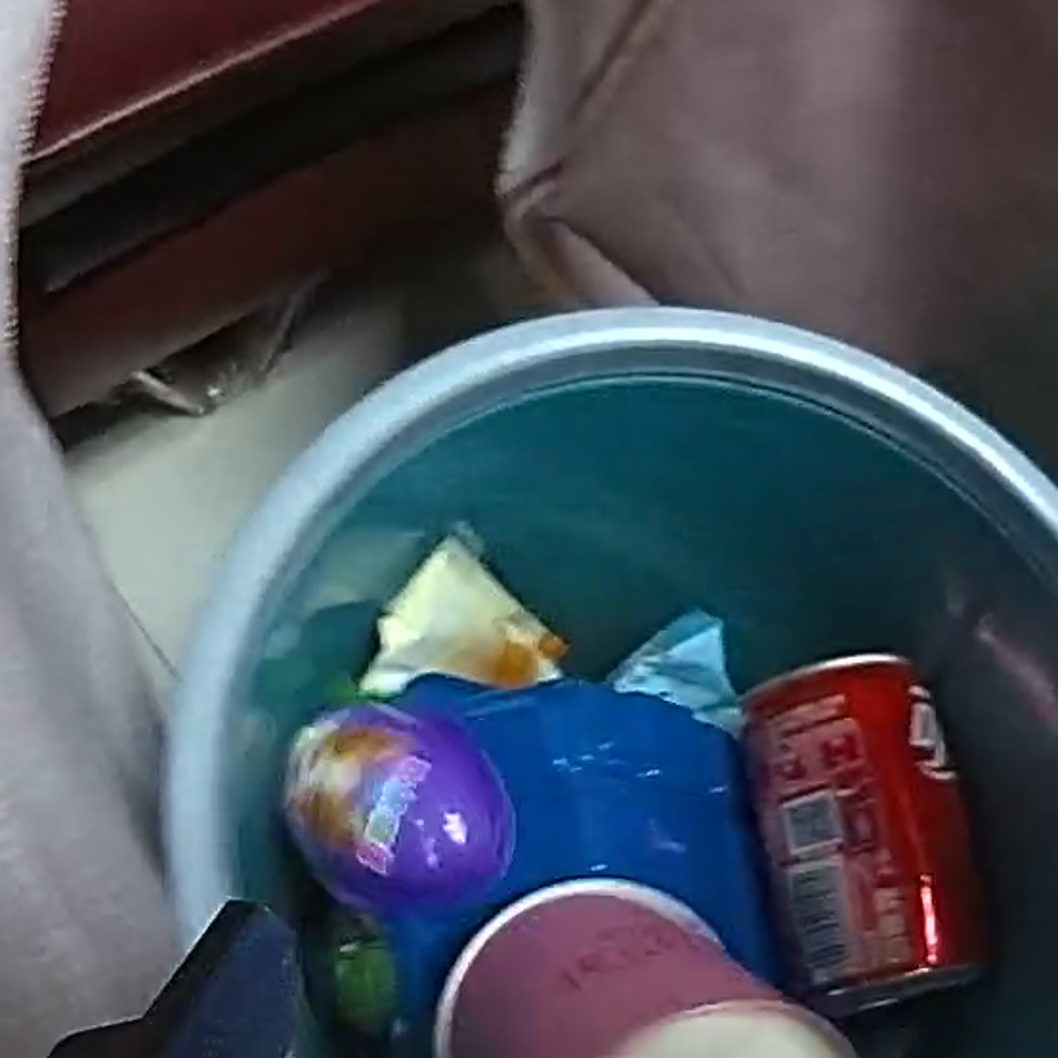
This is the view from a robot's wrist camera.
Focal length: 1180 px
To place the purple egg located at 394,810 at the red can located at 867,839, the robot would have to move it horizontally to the right in the image.
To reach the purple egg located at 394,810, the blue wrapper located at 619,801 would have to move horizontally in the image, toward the left.
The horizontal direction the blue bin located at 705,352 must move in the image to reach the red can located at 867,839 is right.
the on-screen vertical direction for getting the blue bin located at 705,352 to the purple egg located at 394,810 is down
